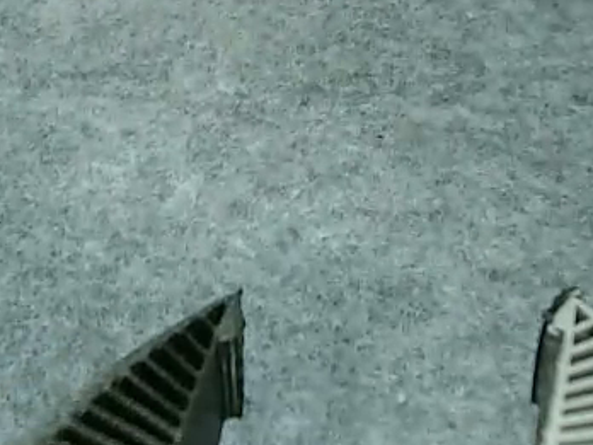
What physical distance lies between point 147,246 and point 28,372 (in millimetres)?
40

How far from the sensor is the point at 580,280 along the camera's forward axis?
16.9 centimetres

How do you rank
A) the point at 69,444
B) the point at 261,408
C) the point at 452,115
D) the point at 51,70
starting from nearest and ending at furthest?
1. the point at 69,444
2. the point at 261,408
3. the point at 452,115
4. the point at 51,70

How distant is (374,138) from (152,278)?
0.214 ft

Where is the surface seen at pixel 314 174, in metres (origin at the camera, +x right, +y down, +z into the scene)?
(0.004, -0.012, 0.192)

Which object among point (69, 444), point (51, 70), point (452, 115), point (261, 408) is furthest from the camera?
point (51, 70)

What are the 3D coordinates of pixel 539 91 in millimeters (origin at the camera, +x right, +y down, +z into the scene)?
(60, -33, 191)

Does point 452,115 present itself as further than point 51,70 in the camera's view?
No

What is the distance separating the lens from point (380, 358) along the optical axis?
169mm

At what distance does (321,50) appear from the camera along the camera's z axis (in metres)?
0.208

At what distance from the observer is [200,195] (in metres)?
0.195

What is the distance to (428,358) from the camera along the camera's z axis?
16.8 cm

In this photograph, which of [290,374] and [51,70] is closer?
[290,374]

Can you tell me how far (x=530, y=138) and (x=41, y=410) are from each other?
132mm

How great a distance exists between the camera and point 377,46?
205 mm

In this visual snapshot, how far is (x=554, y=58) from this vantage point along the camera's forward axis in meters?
0.194

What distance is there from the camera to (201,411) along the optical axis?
10.7 cm

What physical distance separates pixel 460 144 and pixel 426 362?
5.5cm

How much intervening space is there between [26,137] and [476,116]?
0.398 feet

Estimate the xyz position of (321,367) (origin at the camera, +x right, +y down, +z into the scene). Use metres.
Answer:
(0.005, 0.032, 0.171)

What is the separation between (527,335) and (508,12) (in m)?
0.087

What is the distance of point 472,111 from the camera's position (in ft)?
0.630

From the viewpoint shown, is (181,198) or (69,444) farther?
(181,198)
